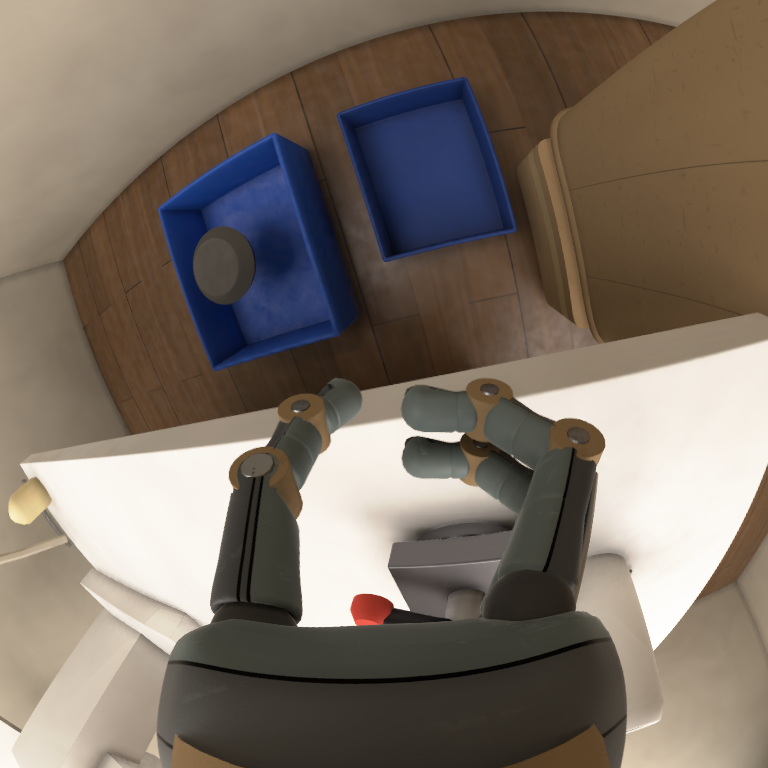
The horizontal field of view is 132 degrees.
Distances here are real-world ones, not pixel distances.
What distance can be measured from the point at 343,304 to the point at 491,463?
764 millimetres

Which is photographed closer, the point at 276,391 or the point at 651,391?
the point at 651,391

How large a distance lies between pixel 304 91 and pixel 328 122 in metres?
0.143

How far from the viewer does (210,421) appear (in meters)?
0.270

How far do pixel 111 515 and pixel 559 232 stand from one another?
0.904m

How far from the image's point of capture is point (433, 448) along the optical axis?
100mm

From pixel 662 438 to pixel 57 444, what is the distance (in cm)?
188.8

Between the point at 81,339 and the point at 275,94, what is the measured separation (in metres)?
1.467

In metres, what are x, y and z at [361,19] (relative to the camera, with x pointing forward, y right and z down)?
(0.469, -0.057, -0.919)

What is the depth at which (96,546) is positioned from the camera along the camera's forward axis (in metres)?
0.461

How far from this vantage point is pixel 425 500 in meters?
0.200

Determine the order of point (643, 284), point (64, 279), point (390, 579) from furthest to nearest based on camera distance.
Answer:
point (64, 279), point (643, 284), point (390, 579)

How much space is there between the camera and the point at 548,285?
729 millimetres

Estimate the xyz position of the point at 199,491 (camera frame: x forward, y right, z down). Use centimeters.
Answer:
(24.8, -16.0, 9.3)

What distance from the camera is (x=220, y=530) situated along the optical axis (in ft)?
0.878

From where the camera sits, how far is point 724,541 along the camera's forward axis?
174 mm

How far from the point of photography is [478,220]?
75.7 centimetres

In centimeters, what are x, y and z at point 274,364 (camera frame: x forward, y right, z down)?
(105.8, -36.2, -6.5)

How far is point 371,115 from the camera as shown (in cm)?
63.9

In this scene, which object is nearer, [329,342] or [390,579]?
[390,579]

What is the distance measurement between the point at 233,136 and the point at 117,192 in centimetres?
59.8

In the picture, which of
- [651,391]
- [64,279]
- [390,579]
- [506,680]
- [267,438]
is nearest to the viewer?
[506,680]
